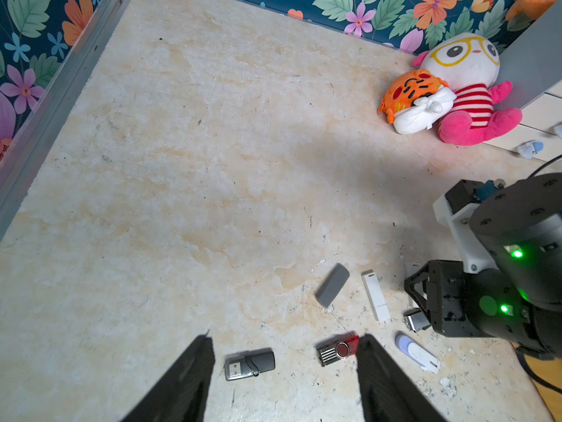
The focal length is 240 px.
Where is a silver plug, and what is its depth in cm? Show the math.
Pixel: (249, 364)
Endpoints: (224, 368), (274, 359)
Apparent size = sqrt((274 - 224)^2 + (368 - 359)^2) = 51 px
True size: about 5.4 cm
Distance from the camera = focal length * true size / apparent size = 240 * 5.4 / 51 = 25.4 cm
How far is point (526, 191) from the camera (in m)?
0.155
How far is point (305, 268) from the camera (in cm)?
30.8
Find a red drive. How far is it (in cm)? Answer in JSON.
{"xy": [338, 350], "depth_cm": 27.6}
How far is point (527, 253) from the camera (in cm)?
14.1
